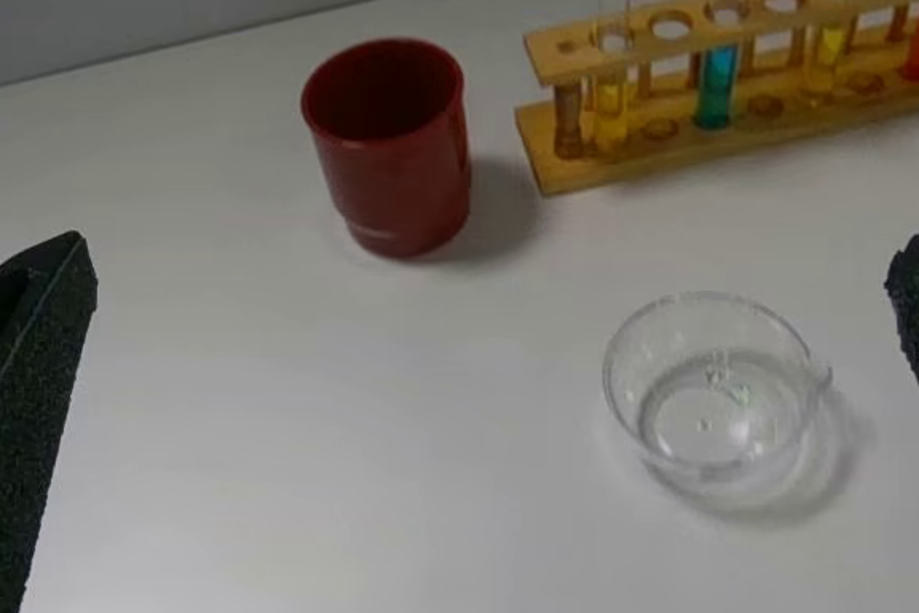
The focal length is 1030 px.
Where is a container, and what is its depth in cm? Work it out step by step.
Position in the image: (713, 393)
Endpoints: (610, 342), (811, 443)
Size in the image = √((811 - 610)² + (443 - 342)²) = 225 px
Real size ≈ 9.8 cm
Distance from the camera = focal length × real size / size in the image = 1030 × 9.8 / 225 = 44.9 cm
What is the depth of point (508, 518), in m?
0.452
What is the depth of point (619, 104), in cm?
55.7
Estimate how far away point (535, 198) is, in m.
0.560
